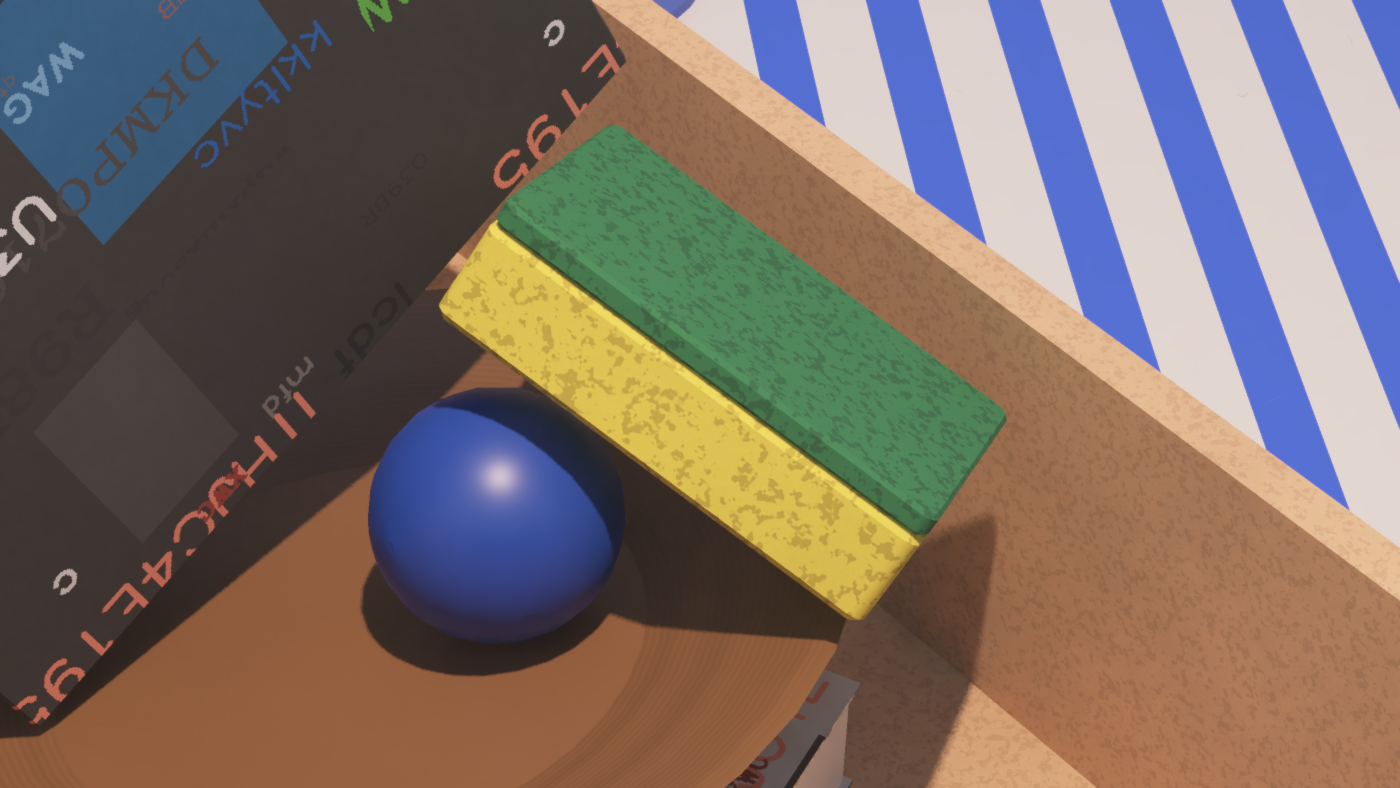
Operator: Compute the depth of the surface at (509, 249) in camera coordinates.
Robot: 28.4 in
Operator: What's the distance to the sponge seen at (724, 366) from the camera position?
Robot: 28.2 in
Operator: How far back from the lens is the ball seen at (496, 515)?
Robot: 29.2 in
